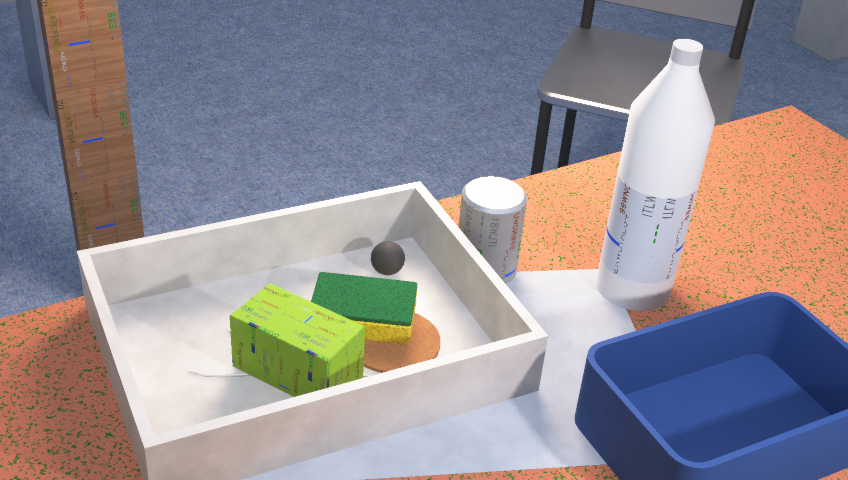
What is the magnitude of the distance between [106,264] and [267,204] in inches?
66.05

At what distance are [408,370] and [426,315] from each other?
18.4 cm

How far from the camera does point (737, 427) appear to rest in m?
1.068

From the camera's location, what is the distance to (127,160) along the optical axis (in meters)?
2.293

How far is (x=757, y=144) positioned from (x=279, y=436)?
0.904 metres

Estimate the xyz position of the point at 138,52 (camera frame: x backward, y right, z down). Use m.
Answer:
(-3.462, -0.931, -0.612)

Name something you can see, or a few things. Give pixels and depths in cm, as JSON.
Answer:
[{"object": "sponge", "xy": [370, 304], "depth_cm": 113.3}, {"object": "box", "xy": [295, 343], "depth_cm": 102.1}]

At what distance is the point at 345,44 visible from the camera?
11.828 feet

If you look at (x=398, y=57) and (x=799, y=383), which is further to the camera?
(x=398, y=57)

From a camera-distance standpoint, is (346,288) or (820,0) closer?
(346,288)

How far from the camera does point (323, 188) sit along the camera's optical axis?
9.447 feet

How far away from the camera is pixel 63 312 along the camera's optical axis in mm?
1151

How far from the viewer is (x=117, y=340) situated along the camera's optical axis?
3.312ft

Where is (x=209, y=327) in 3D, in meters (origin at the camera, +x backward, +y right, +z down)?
(-1.141, -0.231, 0.094)

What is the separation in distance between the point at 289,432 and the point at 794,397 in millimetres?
529

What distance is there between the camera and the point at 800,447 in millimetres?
967

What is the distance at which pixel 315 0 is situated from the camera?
388.6 cm
